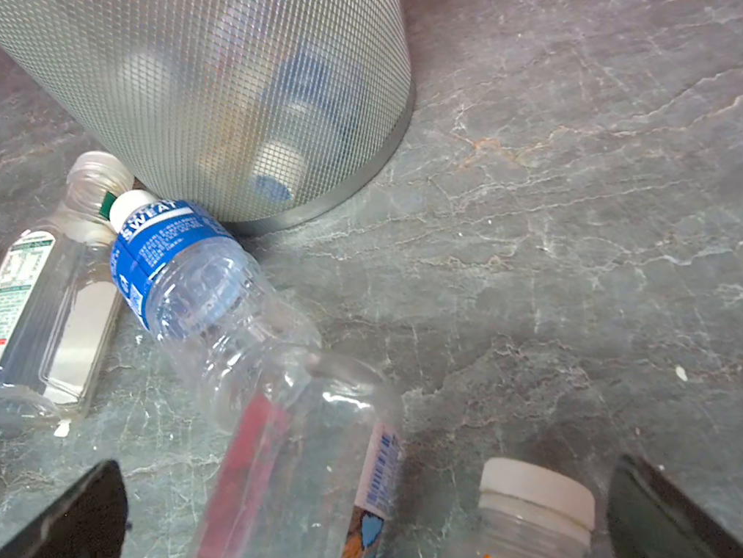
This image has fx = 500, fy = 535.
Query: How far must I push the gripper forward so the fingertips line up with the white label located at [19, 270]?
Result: 6.9 inches
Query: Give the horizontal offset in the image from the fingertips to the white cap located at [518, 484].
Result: right: 2.3 inches
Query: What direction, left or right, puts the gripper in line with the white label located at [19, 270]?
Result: left
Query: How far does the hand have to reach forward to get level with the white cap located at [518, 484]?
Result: 2.0 inches
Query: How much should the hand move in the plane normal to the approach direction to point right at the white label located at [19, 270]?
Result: left: 7.5 inches and down: 2.7 inches
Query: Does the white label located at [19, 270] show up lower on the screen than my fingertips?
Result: no
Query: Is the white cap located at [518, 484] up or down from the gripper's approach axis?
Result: down
